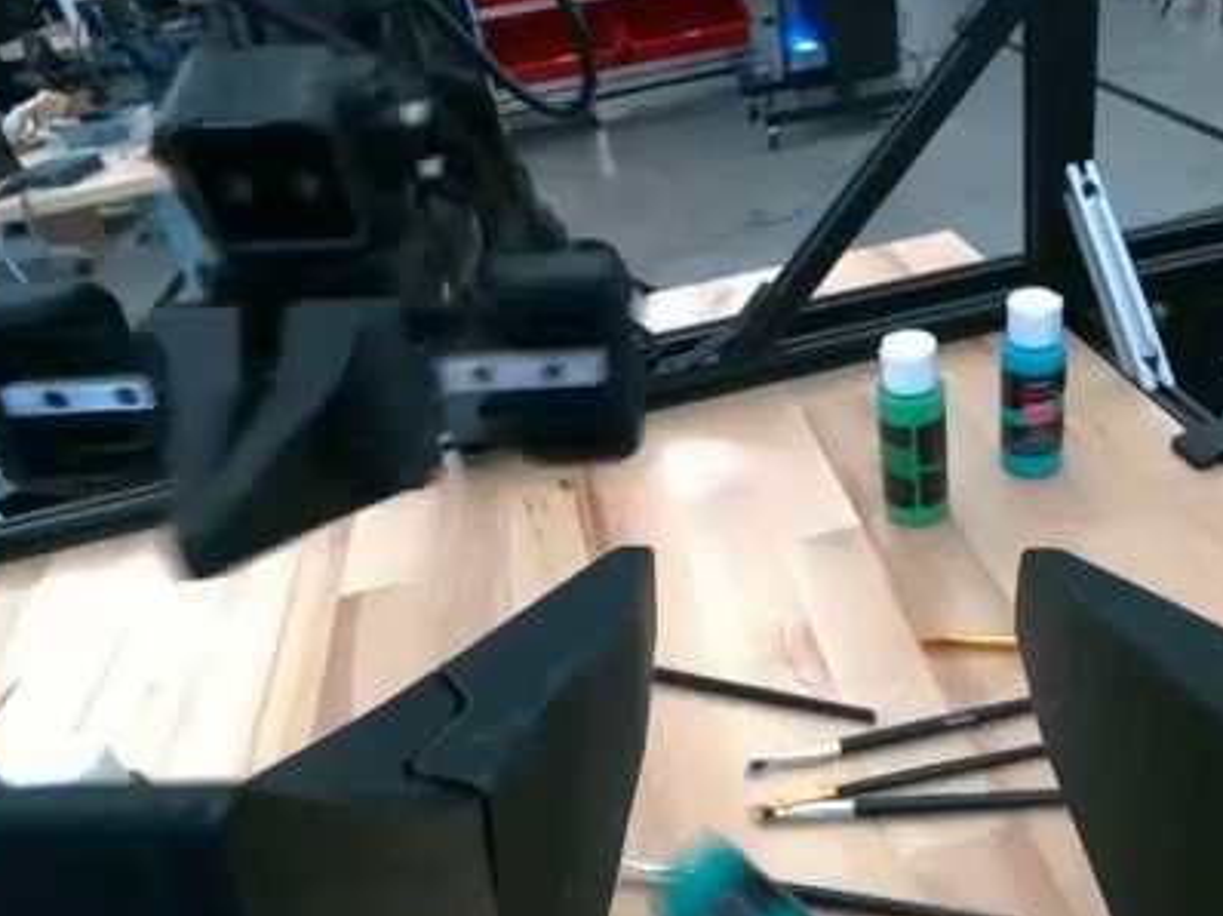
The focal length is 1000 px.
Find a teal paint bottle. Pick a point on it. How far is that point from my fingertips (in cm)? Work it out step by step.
Where the fingertips would meet: pixel (844, 601), depth ≈ 11.0 cm
Teal paint bottle: pixel (1034, 308), depth ≈ 49.5 cm
Ahead = object depth − fingertip depth = 49.5 − 11.0 = 38.5 cm
Right of the fingertips ≈ 13.0 cm
Down from the fingertips ≈ -7.8 cm
Total distance = √(ahead² + right² + down²) = √(38.5² + 13.0² + (-7.8)²) = 41.4 cm
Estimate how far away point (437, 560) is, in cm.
54.2
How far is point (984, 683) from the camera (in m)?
0.420
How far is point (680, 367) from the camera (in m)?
0.645
